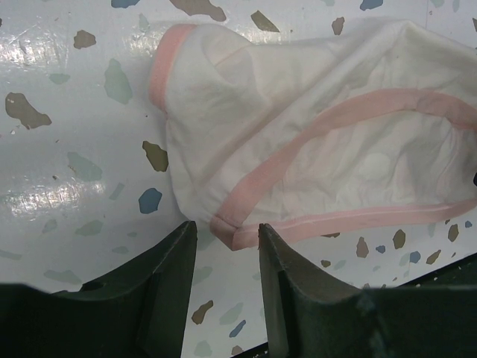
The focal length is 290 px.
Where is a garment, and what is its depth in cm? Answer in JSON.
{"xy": [341, 133], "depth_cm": 19.5}
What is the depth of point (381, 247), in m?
0.244
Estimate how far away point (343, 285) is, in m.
0.075
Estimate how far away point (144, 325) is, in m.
0.067
